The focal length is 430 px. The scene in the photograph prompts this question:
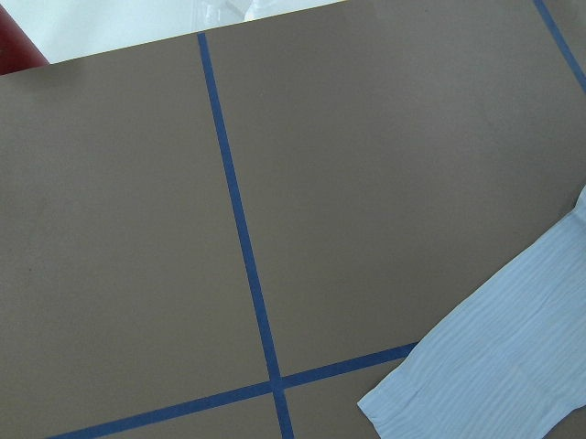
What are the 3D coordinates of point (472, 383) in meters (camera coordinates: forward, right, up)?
(0.370, 0.155, -0.141)

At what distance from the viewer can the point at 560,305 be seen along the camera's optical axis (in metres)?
0.39

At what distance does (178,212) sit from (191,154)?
6.6 cm

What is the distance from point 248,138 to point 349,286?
0.616 ft

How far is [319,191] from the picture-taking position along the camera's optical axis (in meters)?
0.43

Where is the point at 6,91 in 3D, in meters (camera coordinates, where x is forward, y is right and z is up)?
(0.480, -0.325, 0.149)

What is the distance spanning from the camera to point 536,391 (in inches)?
14.41

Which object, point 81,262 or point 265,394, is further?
point 81,262

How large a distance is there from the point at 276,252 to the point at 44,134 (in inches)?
11.30

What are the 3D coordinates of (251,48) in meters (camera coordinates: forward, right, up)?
(0.490, -0.048, 0.199)

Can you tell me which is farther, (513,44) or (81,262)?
(513,44)

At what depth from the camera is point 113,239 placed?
0.42 m

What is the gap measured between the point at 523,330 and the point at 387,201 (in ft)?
0.56

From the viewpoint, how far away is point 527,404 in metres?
0.36

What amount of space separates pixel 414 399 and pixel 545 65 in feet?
1.27

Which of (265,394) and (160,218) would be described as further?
(160,218)

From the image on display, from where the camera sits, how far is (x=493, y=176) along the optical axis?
1.420ft

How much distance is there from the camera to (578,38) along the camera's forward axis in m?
0.48

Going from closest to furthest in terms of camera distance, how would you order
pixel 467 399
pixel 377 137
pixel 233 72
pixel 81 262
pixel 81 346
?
pixel 467 399 < pixel 81 346 < pixel 81 262 < pixel 377 137 < pixel 233 72

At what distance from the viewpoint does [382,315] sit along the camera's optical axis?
1.286 feet

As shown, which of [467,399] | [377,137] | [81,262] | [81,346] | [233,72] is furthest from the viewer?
[233,72]

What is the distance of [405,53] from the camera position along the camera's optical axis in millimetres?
483

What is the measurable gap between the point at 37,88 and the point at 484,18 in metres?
0.52
